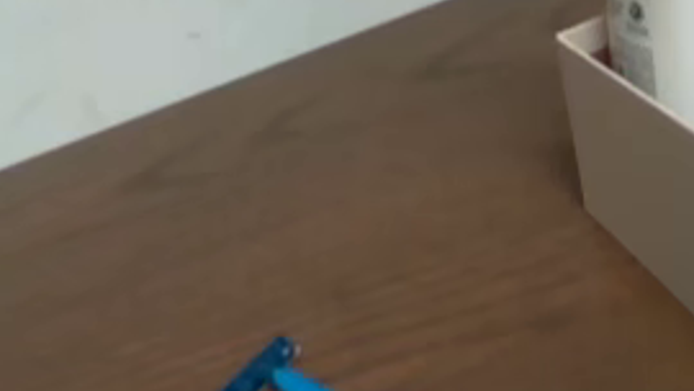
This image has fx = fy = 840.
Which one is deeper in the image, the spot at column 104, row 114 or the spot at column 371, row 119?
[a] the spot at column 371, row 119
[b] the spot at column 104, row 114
[b]
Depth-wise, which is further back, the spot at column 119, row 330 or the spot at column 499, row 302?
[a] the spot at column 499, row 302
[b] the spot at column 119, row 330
[b]
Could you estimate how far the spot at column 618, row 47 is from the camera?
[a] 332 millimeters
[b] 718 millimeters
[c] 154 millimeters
[a]
